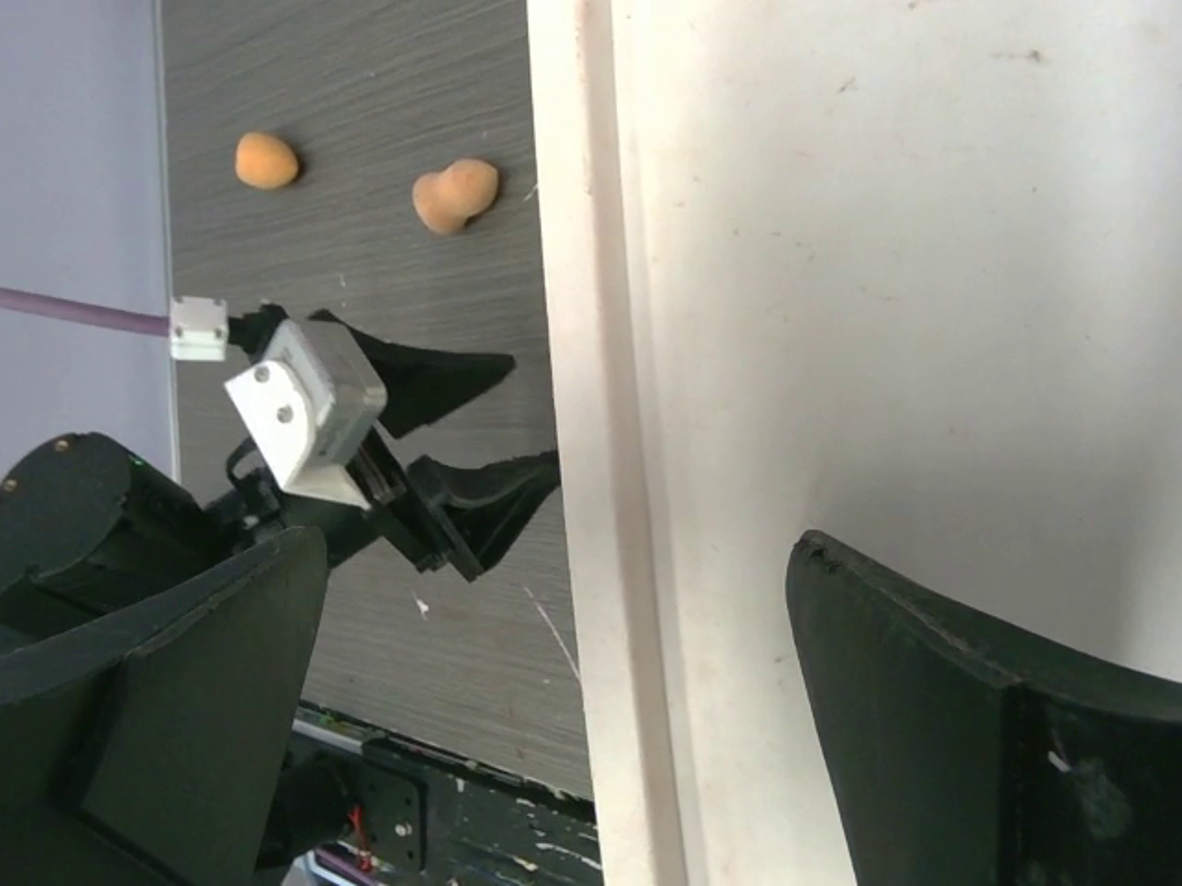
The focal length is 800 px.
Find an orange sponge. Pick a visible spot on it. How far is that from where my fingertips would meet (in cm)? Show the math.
Where the fingertips would meet: at (550, 550), depth ≈ 14.9 cm
Orange sponge: at (268, 161), depth ≈ 58.5 cm
Forward = object depth − fingertip depth = 58.5 − 14.9 = 43.6 cm
Right of the fingertips ≈ -21.6 cm
Down from the fingertips ≈ -23.3 cm
Distance = √(forward² + right² + down²) = √(43.6² + (-21.6)² + (-23.3)²) = 53.9 cm
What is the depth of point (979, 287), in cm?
13.4
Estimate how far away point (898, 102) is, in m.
0.138
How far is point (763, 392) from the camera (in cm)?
15.1
